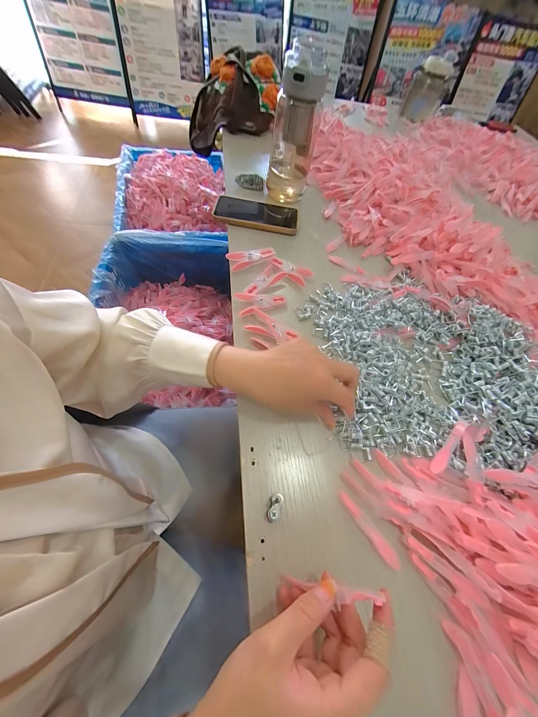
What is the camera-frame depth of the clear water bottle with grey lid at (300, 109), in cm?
46.6
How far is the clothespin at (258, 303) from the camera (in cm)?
38.0
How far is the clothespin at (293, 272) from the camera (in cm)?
42.9
